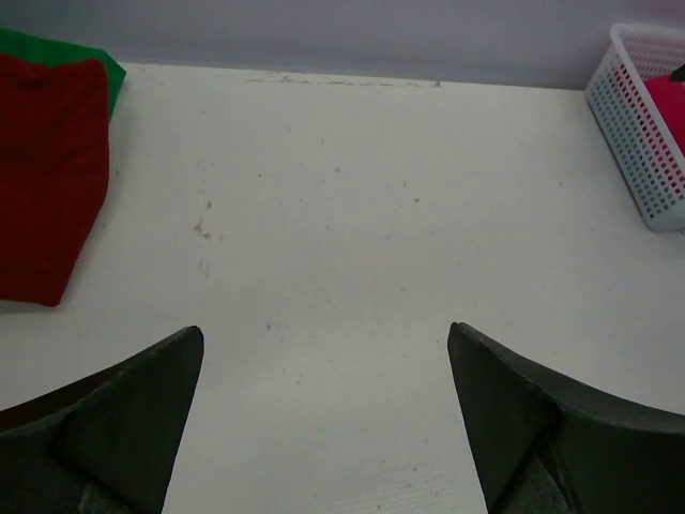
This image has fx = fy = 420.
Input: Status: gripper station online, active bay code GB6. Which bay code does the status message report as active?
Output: The active bay code is GB6.
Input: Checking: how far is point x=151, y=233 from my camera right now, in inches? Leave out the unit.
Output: 17.2
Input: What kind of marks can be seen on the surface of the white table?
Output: The table has small dark specks and scuffed, chipped spots scattered over it.
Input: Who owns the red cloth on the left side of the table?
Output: The photo can't show who owns the red cloth, so I can't tell.
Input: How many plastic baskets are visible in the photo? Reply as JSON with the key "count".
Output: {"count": 1}
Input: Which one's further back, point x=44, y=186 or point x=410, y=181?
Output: point x=410, y=181
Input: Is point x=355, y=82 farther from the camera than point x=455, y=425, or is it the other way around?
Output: point x=355, y=82
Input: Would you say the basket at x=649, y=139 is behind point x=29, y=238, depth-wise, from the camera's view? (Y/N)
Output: Y
